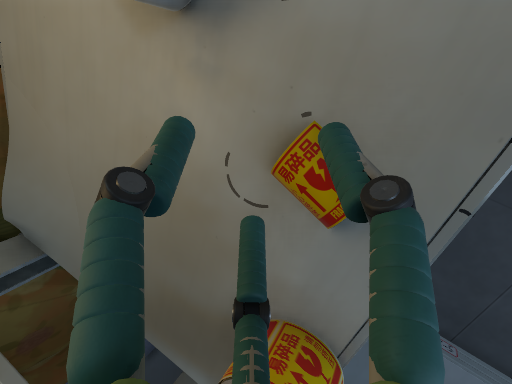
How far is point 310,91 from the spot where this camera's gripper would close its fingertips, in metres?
0.063

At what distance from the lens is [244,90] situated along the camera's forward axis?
0.173m

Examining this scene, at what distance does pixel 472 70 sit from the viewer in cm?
12.0

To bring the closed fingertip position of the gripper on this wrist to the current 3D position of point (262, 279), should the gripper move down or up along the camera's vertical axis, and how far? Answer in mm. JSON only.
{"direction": "down", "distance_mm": 45}

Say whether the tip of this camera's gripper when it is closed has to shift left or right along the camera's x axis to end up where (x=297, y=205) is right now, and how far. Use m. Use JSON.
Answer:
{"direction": "right", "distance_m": 0.027}

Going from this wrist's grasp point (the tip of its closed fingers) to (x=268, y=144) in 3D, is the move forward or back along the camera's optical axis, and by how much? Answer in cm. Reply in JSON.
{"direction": "forward", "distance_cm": 4.7}

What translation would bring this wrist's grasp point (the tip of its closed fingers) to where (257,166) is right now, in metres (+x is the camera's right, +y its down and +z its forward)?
(0.001, -0.011, 0.056)

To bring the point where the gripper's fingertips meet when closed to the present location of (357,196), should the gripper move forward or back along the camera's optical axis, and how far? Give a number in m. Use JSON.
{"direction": "back", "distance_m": 0.043}

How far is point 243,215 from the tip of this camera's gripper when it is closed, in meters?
0.078

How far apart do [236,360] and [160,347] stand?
26.4 cm

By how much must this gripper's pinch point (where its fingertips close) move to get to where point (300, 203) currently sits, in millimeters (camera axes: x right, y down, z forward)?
(28, 13, 49)

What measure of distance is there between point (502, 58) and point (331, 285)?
146 mm

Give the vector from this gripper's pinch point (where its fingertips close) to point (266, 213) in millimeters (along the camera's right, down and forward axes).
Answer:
(7, 20, 64)

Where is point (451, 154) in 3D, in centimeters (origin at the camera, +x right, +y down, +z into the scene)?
(9.2, -1.8, 13.3)

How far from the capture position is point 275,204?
18.8cm

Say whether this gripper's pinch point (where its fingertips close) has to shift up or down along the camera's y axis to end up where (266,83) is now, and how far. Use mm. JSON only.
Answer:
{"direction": "up", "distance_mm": 57}

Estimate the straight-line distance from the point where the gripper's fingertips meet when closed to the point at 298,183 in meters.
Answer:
0.043

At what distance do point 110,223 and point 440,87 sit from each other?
14.2cm

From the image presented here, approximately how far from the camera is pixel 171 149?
0.100 m

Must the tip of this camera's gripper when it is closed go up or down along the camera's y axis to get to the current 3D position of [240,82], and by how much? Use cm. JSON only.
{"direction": "up", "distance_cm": 6.1}
